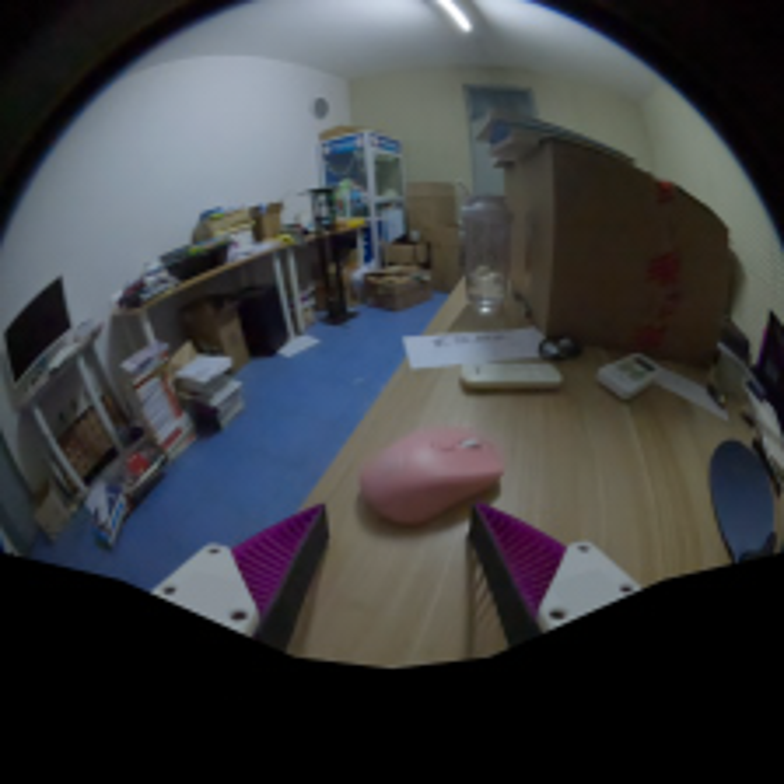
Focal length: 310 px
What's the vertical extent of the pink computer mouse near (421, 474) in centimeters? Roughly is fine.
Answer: The pink computer mouse near (421, 474) stands 3 cm high.
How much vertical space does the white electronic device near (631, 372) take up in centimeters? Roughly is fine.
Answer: In this pose, the height of the white electronic device near (631, 372) is 2 cm.
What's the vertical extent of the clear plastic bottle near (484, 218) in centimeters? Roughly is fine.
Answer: As it sits, the clear plastic bottle near (484, 218) is 20 cm tall.
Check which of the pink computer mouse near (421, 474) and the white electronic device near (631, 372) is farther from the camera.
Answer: Out of the pink computer mouse near (421, 474) and the white electronic device near (631, 372), the one further from the camera is the white electronic device.
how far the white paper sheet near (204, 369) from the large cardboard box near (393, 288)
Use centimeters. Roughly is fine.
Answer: The vector from the white paper sheet near (204, 369) to the large cardboard box near (393, 288) has a length of 169 cm.
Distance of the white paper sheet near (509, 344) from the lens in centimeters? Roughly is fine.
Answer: Looking through the camera, the white paper sheet near (509, 344) is about 42 cm away.
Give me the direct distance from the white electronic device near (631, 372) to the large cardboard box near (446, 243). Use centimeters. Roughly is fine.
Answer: The Euclidean distance from the white electronic device near (631, 372) to the large cardboard box near (446, 243) measures 297 cm.
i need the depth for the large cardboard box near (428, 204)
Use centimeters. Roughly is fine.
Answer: In this image, the depth of the large cardboard box near (428, 204) is roughly 272 cm.
